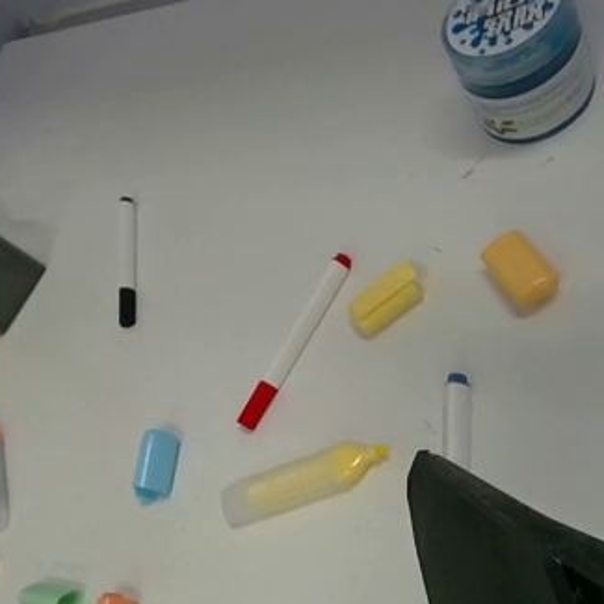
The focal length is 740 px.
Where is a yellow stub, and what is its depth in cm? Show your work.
Position in the image: (394, 292)
Edge pixels: (353, 324), (417, 277)
Span in the image = √((417 - 353)² + (324 - 277)²) = 79 px
Physical span ≈ 4.4 cm
Depth = focal length × physical span / span in the image = 740 × 4.4 / 79 = 41.2 cm
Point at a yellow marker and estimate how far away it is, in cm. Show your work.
Position in the image: (526, 277)
Edge pixels: (494, 242), (546, 300)
Span in the image = √((546 - 494)² + (300 - 242)²) = 78 px
Physical span ≈ 4.1 cm
Depth = focal length × physical span / span in the image = 740 × 4.1 / 78 = 38.9 cm
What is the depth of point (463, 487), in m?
0.119
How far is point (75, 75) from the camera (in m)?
0.748
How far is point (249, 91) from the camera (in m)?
0.574
